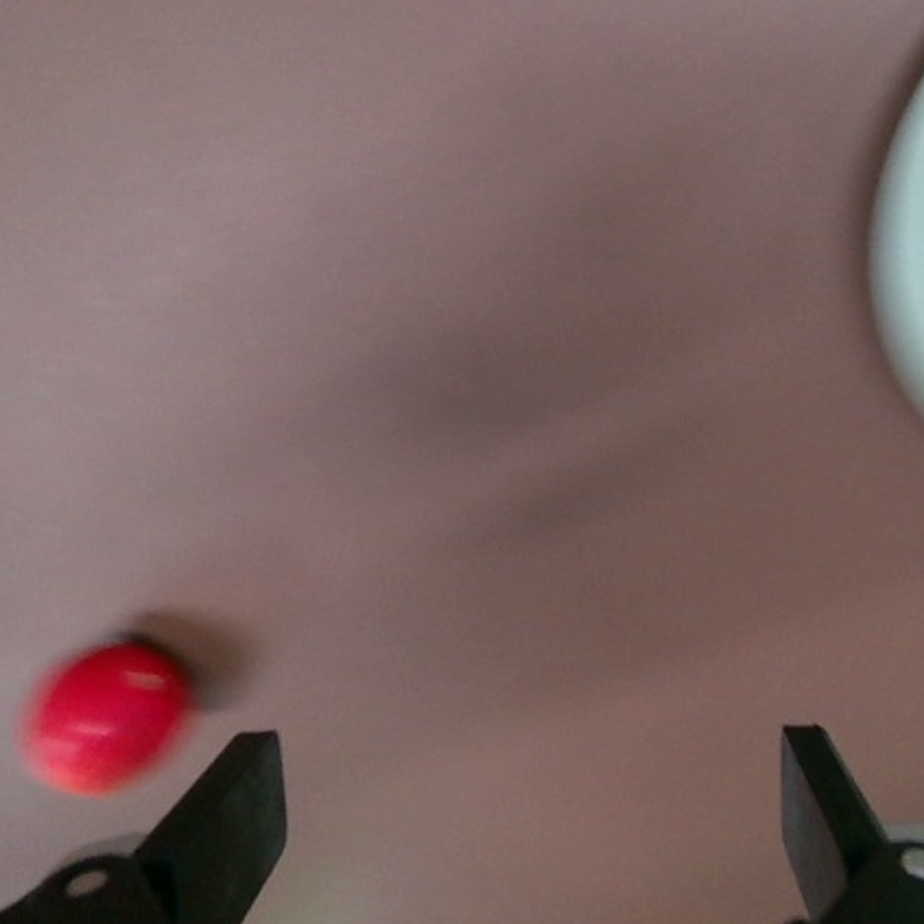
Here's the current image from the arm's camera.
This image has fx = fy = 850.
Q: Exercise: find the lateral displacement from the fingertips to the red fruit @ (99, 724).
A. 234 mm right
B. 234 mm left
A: B. 234 mm left
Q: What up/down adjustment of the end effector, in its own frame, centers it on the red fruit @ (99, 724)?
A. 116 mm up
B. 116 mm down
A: B. 116 mm down
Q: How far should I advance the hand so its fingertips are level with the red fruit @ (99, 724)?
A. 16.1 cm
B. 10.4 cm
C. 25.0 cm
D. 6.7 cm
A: C. 25.0 cm
